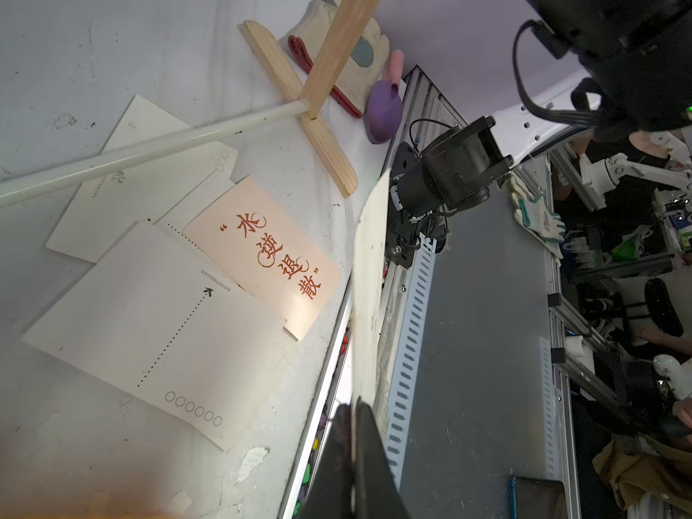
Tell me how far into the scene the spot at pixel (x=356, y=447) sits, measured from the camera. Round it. 7cm
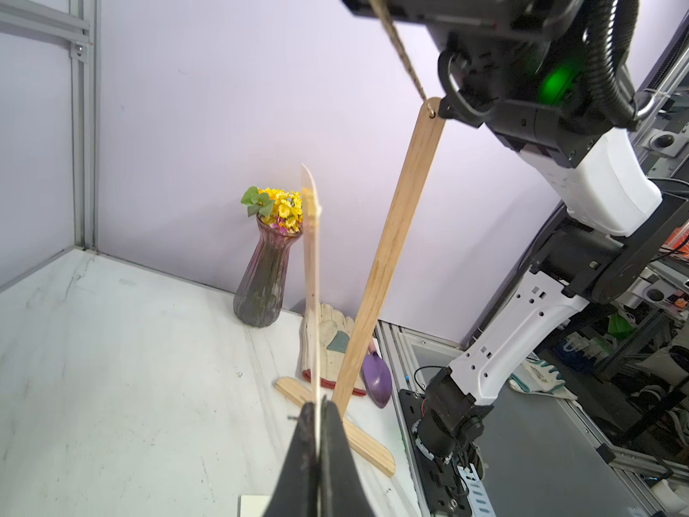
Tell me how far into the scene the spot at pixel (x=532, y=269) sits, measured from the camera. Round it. 42cm
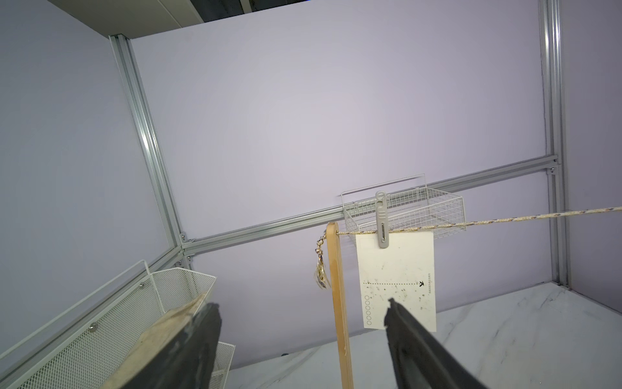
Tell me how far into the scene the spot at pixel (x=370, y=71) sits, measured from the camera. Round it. 62cm
